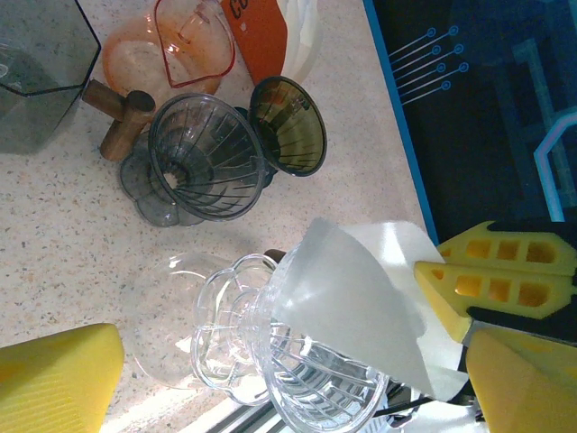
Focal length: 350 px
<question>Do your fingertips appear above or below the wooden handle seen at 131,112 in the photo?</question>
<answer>below</answer>
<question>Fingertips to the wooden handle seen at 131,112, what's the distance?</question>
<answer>20 cm</answer>
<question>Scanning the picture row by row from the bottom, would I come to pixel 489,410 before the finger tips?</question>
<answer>yes</answer>
